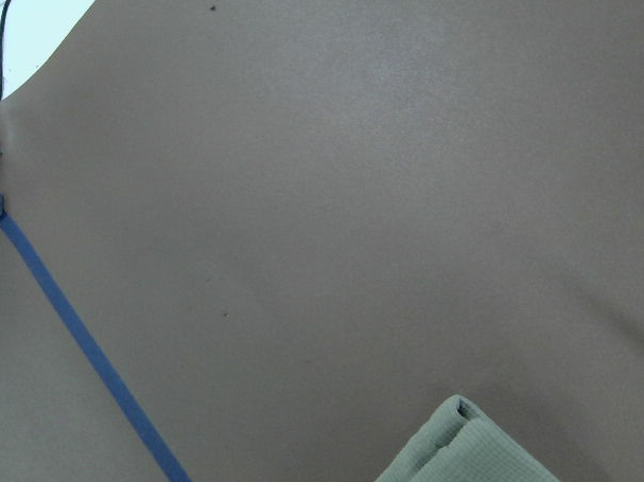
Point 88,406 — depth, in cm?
26.7 centimeters

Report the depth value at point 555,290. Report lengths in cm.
20.7 centimeters

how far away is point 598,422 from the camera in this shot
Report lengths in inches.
7.6 inches

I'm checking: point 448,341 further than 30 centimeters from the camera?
no

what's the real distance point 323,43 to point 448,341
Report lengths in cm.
16.5 centimeters

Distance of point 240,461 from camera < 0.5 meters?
yes

